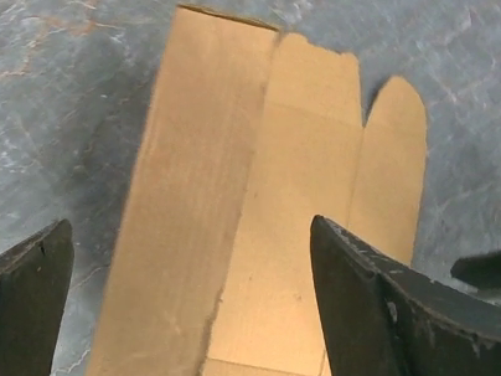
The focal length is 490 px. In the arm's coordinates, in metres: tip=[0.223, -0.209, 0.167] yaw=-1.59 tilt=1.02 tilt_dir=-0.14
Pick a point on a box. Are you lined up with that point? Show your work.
Box: pixel (196, 370)
Spot straight below the gripper: (162, 232)
Offset right in the image ≈ 0.014 m
Offset up in the image ≈ -0.058 m
Image right, in the arm's axes = (cos(yaw), sin(yaw)) = (cos(-1.59), sin(-1.59)) = (-0.019, -1.000)
Image up, in the arm's axes = (-sin(yaw), cos(yaw)) = (1.000, -0.019)
Move = offset right · image right + offset up · image up = 0.014 · (-0.019, -1.000) + (-0.058) · (1.000, -0.019) = (-0.058, -0.013) m
Target = tip + move = (0.223, -0.209) + (-0.058, -0.013) = (0.165, -0.222) m
Distance to move = √((-0.058)² + (-0.013)²) = 0.059 m
Lined up (within 0.02 m)? 0.059 ≥ 0.02, so no
